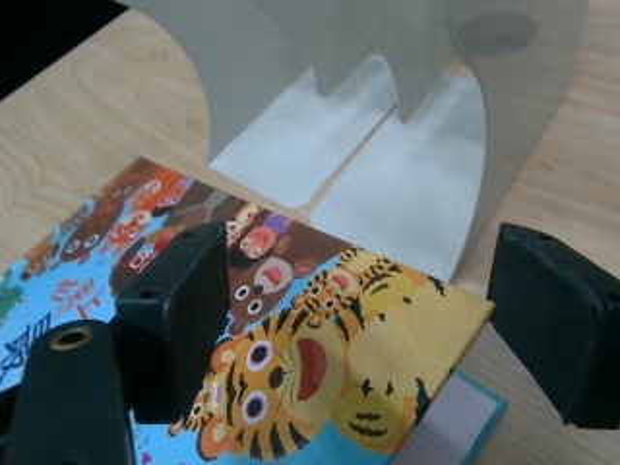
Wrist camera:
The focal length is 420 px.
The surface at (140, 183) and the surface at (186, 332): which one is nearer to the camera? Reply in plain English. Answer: Going with the surface at (186, 332).
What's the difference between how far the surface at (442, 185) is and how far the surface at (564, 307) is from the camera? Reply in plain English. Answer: Around 14 cm deeper.
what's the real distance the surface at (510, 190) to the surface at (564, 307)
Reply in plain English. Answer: Around 14 cm.
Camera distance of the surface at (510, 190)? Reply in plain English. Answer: Roughly 20 cm.
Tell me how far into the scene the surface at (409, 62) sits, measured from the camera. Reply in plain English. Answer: Depth: 21 cm.
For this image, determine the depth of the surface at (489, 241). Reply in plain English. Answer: Estimated at 19 cm.
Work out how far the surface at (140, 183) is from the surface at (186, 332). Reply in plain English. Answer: About 22 cm apart.
